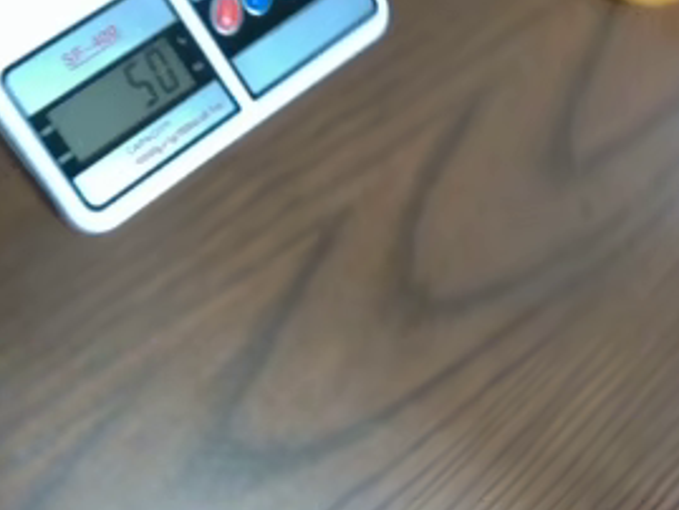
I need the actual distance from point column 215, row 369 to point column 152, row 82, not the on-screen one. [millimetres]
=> 103
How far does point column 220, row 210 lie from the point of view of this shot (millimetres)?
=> 301
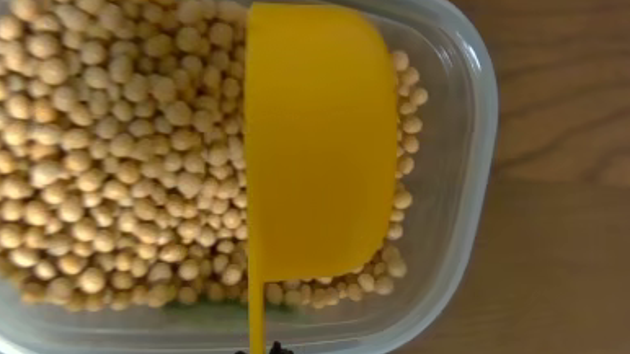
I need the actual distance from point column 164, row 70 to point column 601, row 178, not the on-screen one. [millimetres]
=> 263
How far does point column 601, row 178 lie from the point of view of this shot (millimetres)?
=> 315
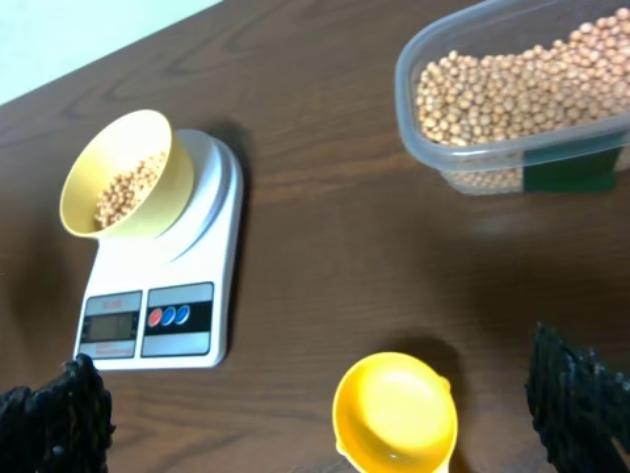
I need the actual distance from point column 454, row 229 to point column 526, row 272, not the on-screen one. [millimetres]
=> 53
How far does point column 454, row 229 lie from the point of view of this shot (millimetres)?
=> 289
